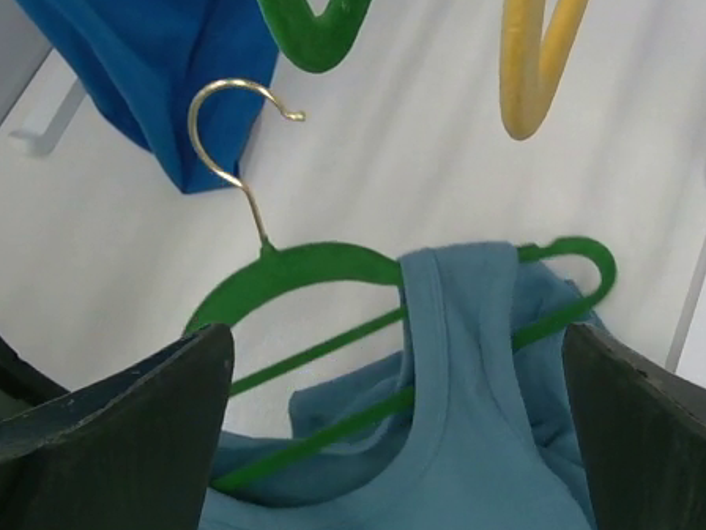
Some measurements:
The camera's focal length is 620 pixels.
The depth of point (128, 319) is 21.5 in.
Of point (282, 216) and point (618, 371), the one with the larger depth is point (282, 216).
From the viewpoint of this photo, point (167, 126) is 21.4 in away.
